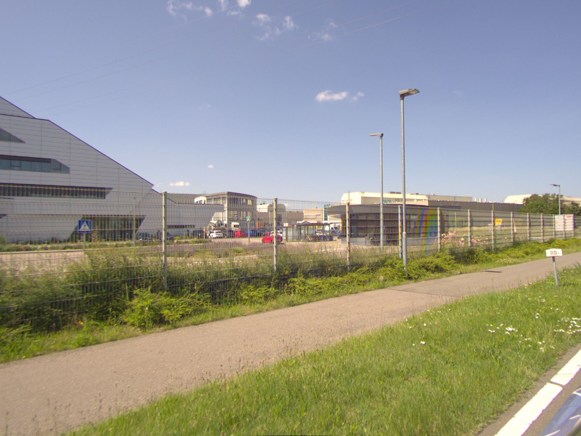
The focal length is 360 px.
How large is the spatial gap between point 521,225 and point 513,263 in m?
6.63

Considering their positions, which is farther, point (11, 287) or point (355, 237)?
point (355, 237)

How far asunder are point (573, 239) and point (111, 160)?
208 feet

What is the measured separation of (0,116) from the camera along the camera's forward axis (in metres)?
54.0

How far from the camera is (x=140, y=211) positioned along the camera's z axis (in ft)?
216

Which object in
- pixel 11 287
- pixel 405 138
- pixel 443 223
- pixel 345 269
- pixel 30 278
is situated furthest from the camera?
pixel 443 223

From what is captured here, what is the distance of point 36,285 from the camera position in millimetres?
5695

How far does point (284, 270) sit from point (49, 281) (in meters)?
4.31

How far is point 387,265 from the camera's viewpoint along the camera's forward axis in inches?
404

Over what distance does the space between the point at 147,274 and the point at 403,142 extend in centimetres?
758

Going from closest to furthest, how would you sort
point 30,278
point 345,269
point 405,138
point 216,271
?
point 30,278
point 216,271
point 345,269
point 405,138

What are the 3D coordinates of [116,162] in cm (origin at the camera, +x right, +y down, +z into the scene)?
(-2991, -925, 6255)

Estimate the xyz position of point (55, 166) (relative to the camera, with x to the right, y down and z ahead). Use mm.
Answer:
(-37380, -7960, 57821)

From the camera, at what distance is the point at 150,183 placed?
65.5 m

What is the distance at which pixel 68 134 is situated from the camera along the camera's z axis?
192 ft

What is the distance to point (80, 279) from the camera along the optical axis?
5628 millimetres

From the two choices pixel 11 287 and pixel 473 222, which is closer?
pixel 11 287

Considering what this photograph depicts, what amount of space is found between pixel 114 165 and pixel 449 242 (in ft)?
201

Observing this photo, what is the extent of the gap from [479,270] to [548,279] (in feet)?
10.3

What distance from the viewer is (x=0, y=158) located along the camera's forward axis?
54.2m

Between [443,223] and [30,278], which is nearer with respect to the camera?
[30,278]

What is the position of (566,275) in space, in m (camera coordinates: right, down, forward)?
(6.76, 1.37, 8.74)

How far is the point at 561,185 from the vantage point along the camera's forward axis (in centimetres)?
3508
